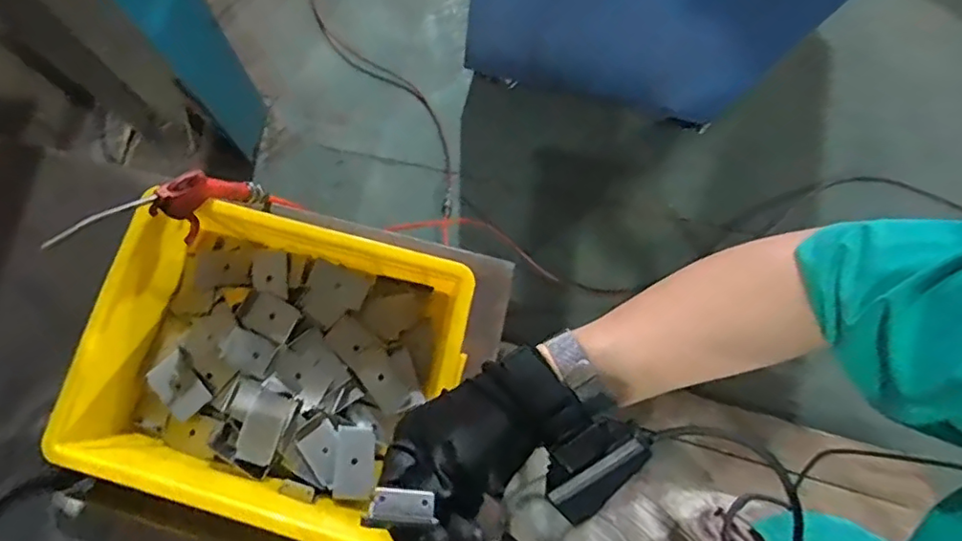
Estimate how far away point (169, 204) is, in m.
0.546
